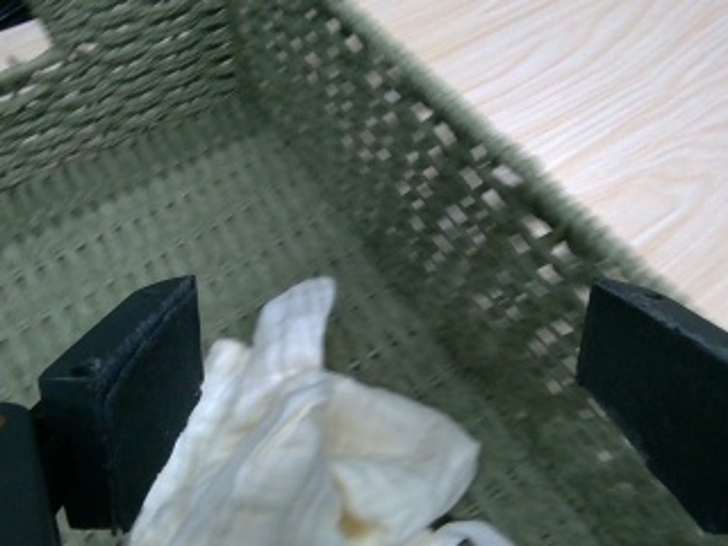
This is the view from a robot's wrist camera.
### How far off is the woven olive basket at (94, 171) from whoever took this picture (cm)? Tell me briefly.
27.0cm.

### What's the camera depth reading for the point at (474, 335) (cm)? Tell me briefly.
Depth: 20.2cm.

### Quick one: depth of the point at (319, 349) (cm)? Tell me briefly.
Around 20.9cm.

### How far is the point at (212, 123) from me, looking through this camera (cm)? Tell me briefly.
Maybe 29.1cm.

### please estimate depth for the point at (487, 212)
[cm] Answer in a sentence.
It's about 15.6cm away.

